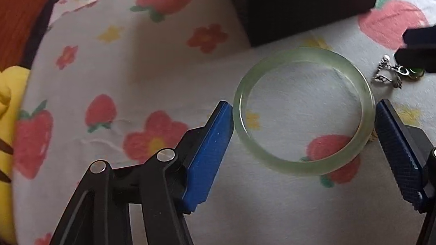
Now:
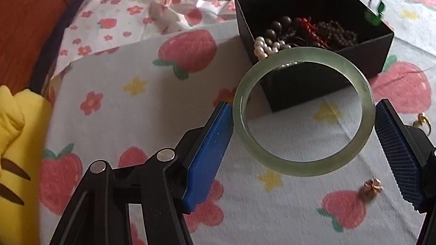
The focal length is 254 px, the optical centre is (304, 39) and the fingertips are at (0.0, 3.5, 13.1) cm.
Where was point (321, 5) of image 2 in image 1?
out of view
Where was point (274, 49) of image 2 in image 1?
out of view
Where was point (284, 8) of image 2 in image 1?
out of view
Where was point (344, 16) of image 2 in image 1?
out of view
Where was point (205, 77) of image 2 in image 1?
[182, 19]
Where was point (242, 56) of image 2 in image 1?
out of view
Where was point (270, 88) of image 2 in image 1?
[249, 21]
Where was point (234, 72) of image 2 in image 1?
[213, 11]
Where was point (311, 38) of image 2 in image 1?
out of view
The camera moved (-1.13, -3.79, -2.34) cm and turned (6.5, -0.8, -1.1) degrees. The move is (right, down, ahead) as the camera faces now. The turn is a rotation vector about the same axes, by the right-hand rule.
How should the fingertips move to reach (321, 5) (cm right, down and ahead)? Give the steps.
Match in image 1: out of view, so can't triangulate
Estimated depth ≈ 32.3 cm
Right of the camera = (x − centre x) × depth ÷ focal length = (321 − 304) × 32.3 ÷ 254 = 2.2 cm
Down from the camera = (y − centre y) × depth ÷ focal length = (5 − 39) × 32.3 ÷ 254 = -4.3 cm
From the fingertips = (right, down, depth) − fingertips = (2.2, -4.3, 32.3) − (0.0, 3.5, 13.1) = (2.2, -7.8, 19.2) cm
Would closing now pinch that exact spot? no
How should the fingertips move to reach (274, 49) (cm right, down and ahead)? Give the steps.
Match in image 1: out of view, so can't triangulate
Estimated depth ≈ 24.6 cm
Right of the camera = (x − centre x) × depth ÷ focal length = (274 − 304) × 24.6 ÷ 254 = -2.9 cm
Down from the camera = (y − centre y) × depth ÷ focal length = (49 − 39) × 24.6 ÷ 254 = 1.0 cm
From the fingertips = (right, down, depth) − fingertips = (-2.9, 1.0, 24.6) − (0.0, 3.5, 13.1) = (-2.9, -2.5, 11.5) cm
Would closing now pinch that exact spot? no
